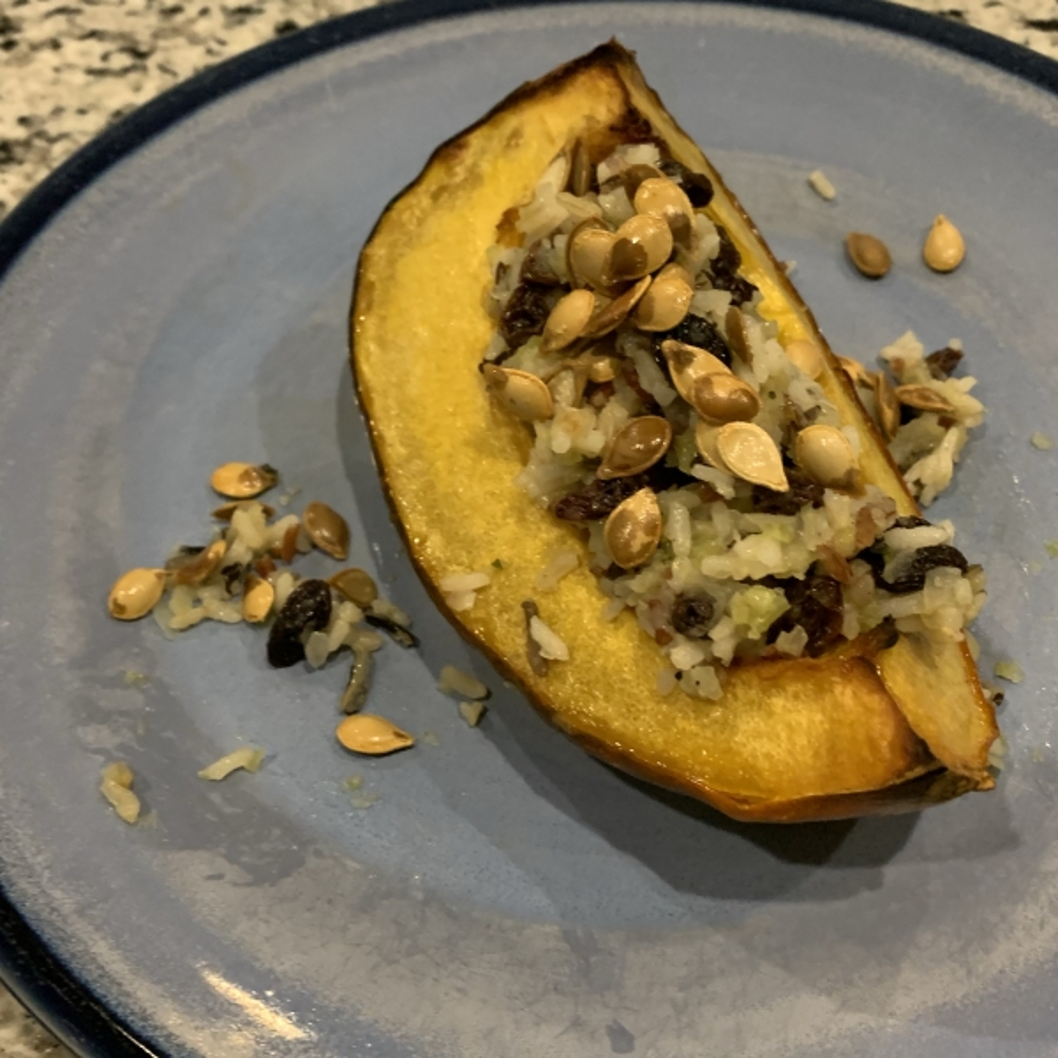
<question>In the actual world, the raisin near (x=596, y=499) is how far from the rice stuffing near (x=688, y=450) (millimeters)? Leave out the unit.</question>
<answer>17</answer>
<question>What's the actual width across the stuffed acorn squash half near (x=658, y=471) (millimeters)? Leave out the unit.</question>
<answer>78</answer>
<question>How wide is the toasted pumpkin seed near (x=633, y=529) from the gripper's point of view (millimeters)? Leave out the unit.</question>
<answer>9</answer>
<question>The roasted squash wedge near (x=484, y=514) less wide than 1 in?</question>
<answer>no</answer>
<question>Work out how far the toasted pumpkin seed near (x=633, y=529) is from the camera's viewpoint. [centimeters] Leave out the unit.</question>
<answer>25</answer>
